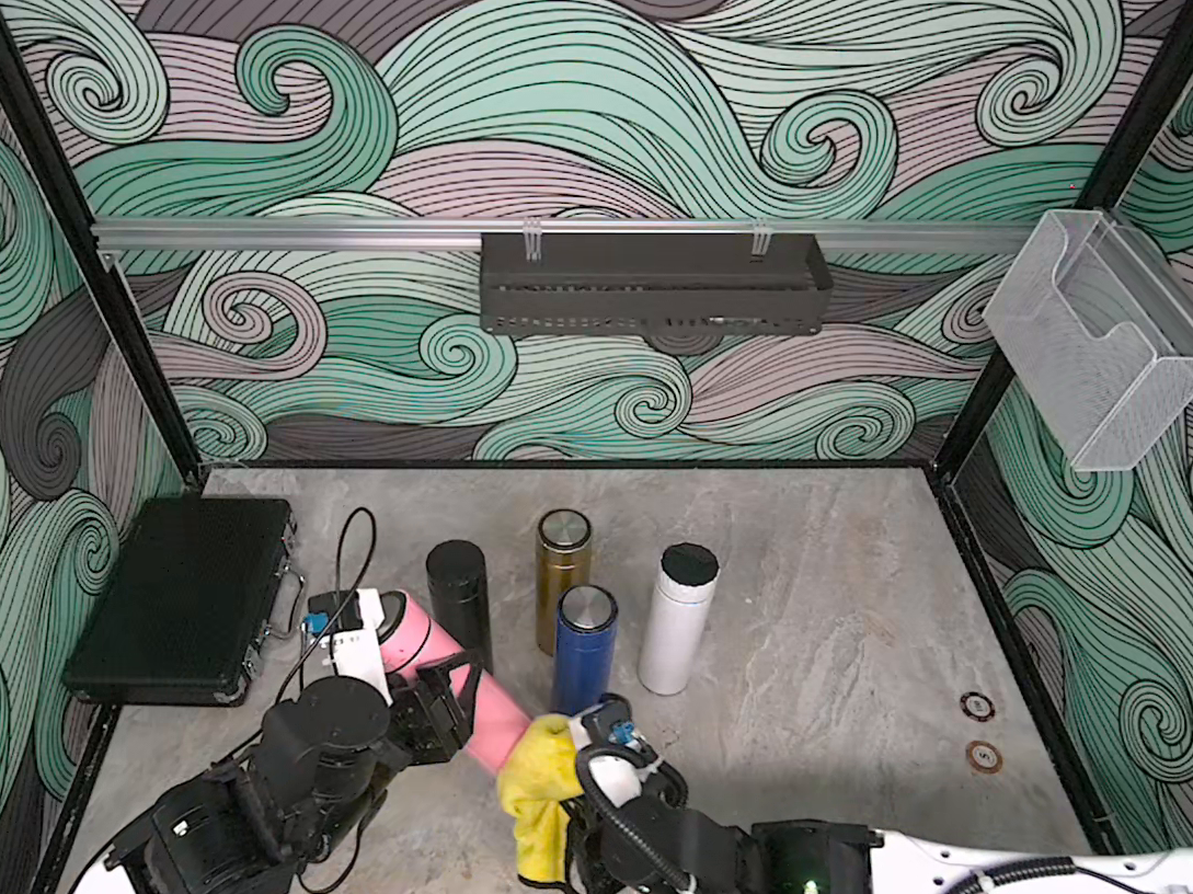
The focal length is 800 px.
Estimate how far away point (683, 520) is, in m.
1.172
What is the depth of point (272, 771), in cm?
47.0
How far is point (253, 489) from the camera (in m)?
1.216
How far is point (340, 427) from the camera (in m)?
1.233
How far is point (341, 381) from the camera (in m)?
1.174
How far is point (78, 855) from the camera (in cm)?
86.4
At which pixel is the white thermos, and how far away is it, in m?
(688, 576), 0.830 m
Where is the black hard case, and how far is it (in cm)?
(181, 562), 105.3 cm
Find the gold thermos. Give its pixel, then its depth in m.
(564, 540), 0.866 m
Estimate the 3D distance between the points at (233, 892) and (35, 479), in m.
0.652
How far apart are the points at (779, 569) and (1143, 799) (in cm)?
47.4
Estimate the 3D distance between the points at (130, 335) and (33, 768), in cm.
55.6
